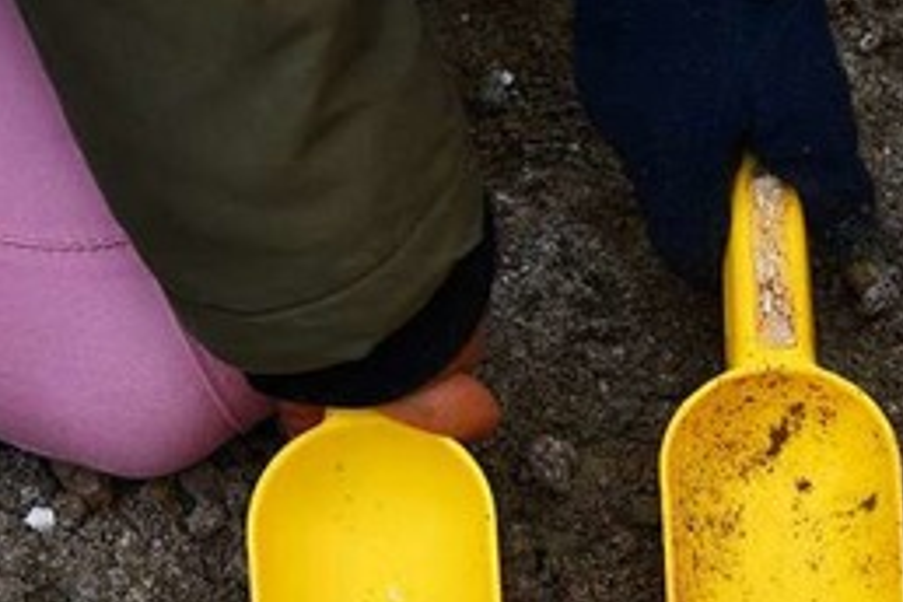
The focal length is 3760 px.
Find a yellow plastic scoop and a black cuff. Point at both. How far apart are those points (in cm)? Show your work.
Yellow plastic scoop: pixel (782, 544), depth ≈ 107.9 cm
Black cuff: pixel (404, 341), depth ≈ 103.3 cm
Difference in the image plane ≈ 11.6 cm
Depth difference = 107.9 - 103.3 = 4.6 cm
Total distance = √(difference in the image plane² + depth difference²) = √(11.6² + 4.6²) = 12.5 cm
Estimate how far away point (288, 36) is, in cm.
95.1
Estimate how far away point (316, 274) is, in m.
0.988
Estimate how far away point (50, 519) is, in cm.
109.8
